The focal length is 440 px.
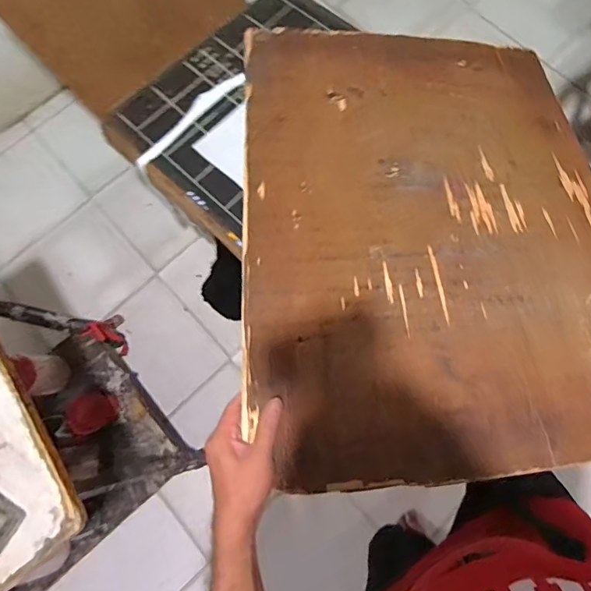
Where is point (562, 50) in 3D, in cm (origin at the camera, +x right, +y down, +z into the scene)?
(115.3, -106.3, 165.1)

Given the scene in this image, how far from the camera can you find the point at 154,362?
1.572 meters

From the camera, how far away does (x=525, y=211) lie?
642 millimetres

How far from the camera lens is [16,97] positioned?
1806 millimetres

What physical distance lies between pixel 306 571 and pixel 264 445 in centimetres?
106.8

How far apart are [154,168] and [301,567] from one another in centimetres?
117.4

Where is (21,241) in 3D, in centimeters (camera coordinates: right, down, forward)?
(-97.2, -21.0, 179.2)

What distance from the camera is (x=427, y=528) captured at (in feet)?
4.168

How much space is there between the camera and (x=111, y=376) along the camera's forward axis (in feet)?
4.532

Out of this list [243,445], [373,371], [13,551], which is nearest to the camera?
[243,445]

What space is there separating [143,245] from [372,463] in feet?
4.446

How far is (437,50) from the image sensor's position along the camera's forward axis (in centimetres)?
79.5

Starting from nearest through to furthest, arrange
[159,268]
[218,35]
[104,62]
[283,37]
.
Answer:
1. [283,37]
2. [218,35]
3. [104,62]
4. [159,268]

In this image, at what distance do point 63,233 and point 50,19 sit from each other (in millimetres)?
702

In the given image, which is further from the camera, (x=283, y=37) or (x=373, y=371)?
(x=283, y=37)

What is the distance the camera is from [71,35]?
1.288 m

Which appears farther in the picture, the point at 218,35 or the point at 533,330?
the point at 218,35

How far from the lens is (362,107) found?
73.1cm

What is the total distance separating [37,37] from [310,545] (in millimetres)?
1601

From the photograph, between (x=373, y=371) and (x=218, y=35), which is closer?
(x=373, y=371)

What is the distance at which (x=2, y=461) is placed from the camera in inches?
29.08

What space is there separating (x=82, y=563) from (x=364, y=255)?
1.340 m

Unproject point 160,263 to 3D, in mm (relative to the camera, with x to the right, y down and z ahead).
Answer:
(-450, -119, 1627)
